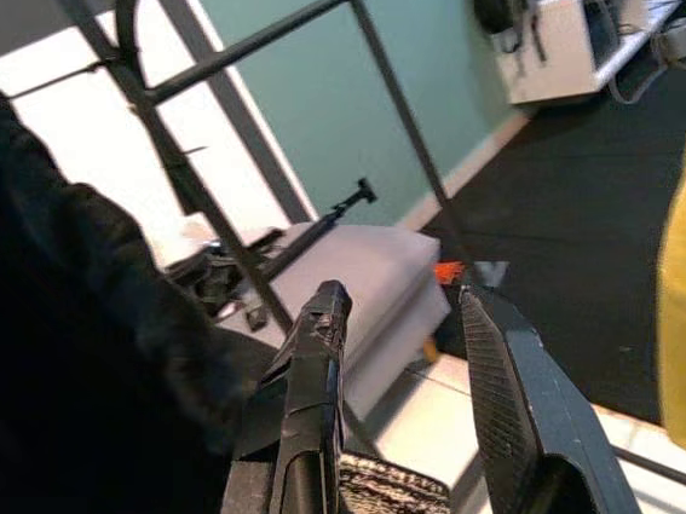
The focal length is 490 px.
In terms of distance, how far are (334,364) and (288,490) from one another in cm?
2.4

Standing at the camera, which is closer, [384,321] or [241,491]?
[241,491]

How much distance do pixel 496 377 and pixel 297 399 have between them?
3.4 cm

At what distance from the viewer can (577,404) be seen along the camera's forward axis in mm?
72

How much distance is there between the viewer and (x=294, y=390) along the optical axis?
0.08 m

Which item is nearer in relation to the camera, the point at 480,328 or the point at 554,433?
the point at 554,433

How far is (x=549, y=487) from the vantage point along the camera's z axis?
2.52 inches

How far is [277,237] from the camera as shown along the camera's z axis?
4.154 feet

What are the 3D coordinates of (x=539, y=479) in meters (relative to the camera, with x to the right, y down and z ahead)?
(0.026, 0.030, 0.065)

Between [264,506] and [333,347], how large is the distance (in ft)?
0.10

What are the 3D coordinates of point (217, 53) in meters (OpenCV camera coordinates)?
(-0.138, -0.224, 0.527)

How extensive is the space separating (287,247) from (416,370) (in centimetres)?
42.6

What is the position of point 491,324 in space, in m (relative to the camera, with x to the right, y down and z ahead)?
(0.027, 0.012, 0.086)

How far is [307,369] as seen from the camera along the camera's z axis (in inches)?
3.15

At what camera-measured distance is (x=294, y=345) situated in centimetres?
8.6

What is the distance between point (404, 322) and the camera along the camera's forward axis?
101.5 centimetres

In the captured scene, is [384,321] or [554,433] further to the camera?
[384,321]

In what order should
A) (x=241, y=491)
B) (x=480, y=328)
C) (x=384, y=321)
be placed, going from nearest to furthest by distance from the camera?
1. (x=241, y=491)
2. (x=480, y=328)
3. (x=384, y=321)

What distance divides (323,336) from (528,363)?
36 millimetres

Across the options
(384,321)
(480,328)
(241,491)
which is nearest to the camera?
(241,491)

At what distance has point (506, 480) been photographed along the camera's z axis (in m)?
0.07

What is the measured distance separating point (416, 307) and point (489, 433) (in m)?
0.98

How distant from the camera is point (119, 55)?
1.428 feet
